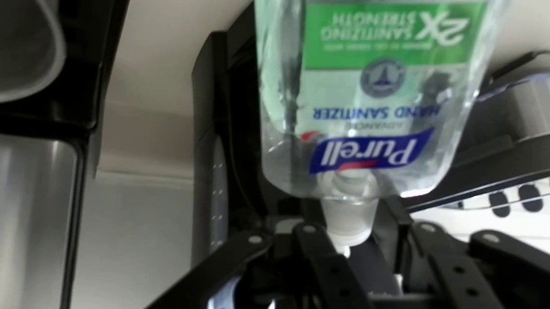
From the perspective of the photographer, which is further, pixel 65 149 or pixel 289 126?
pixel 65 149

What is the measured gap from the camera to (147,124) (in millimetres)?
496

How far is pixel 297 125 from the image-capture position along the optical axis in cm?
12.5

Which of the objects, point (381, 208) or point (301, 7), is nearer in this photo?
point (301, 7)

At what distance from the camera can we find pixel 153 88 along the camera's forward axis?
0.484 meters

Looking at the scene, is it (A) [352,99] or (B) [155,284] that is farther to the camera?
(B) [155,284]

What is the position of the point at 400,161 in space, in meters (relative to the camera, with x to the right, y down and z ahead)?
(0.045, 0.002, 0.131)

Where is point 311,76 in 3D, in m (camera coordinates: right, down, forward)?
(0.011, -0.024, 0.114)

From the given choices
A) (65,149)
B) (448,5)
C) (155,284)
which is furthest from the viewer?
(155,284)

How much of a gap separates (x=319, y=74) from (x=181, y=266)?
0.431 metres

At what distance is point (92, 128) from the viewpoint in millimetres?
351

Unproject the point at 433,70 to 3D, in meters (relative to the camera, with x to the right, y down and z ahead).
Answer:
(0.048, -0.025, 0.112)

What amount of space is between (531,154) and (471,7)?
39.4 centimetres

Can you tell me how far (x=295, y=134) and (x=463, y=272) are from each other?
0.065m

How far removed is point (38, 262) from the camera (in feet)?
1.027

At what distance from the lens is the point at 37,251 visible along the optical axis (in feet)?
1.031

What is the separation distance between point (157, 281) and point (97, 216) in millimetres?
110

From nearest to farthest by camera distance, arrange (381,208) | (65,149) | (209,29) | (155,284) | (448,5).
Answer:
(448,5)
(381,208)
(65,149)
(209,29)
(155,284)

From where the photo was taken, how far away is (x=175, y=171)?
500 millimetres

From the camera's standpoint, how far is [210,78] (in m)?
0.377

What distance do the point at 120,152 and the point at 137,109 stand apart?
6.2 cm

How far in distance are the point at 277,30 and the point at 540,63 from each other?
493 mm

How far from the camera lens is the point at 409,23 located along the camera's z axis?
104 millimetres
